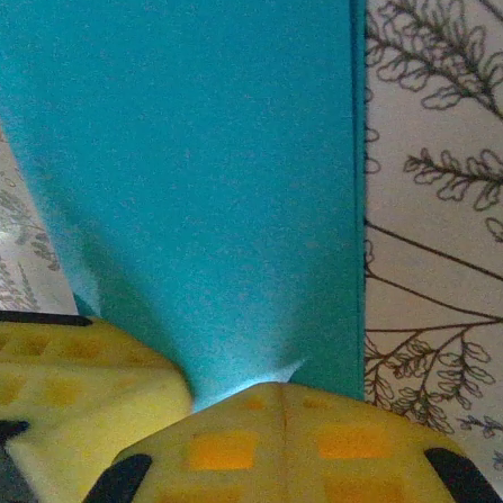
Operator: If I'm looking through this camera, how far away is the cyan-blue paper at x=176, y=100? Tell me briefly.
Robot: I'd say 2.8 inches.
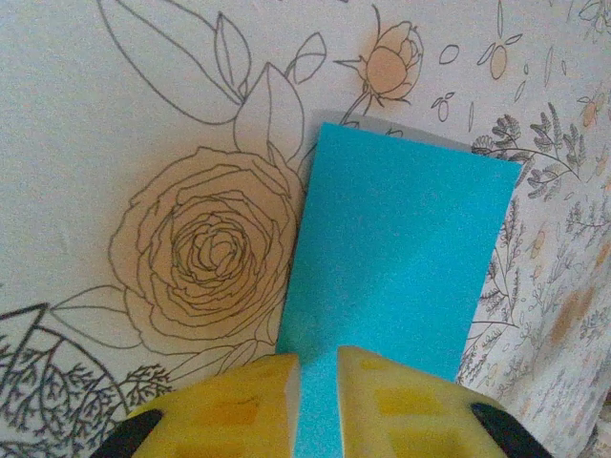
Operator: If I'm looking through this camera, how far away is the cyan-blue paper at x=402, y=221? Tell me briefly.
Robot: I'd say 3.4 inches.
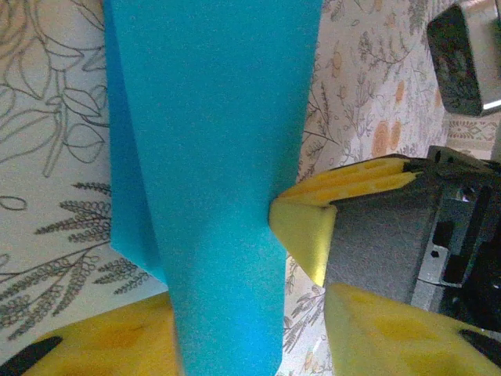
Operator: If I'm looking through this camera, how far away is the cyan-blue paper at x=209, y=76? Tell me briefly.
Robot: I'd say 3.9 inches.
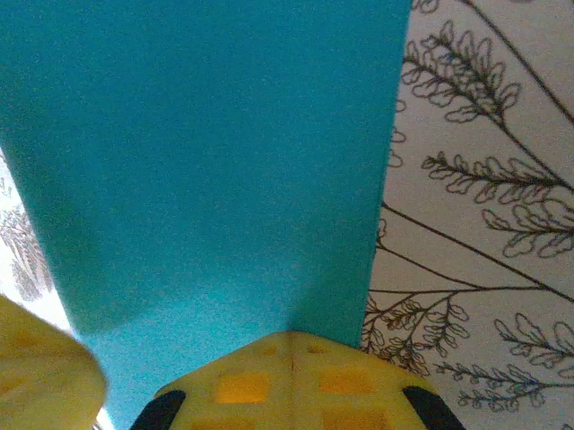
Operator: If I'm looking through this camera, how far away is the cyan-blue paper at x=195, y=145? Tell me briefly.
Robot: I'd say 3.1 inches.
